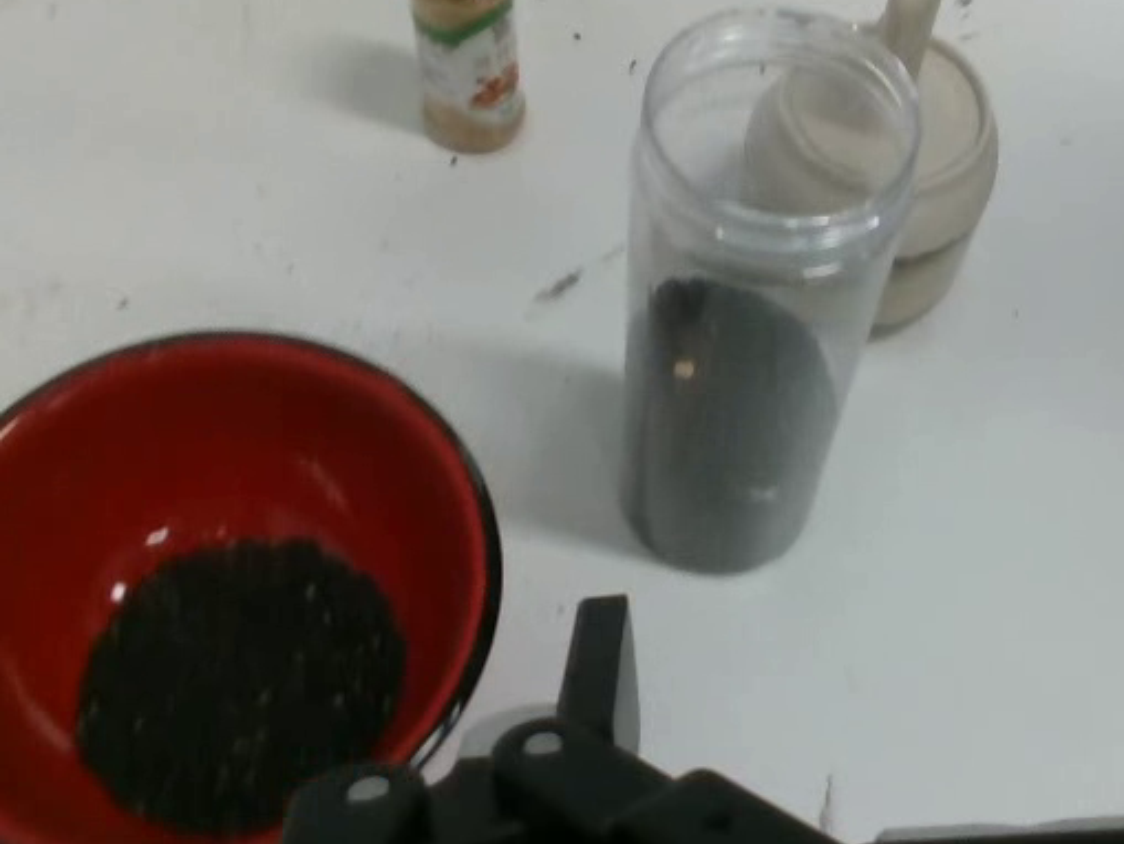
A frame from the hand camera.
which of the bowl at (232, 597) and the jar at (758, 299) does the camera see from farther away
bowl
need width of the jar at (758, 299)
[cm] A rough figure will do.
6
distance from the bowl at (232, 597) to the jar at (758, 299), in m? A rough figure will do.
0.20
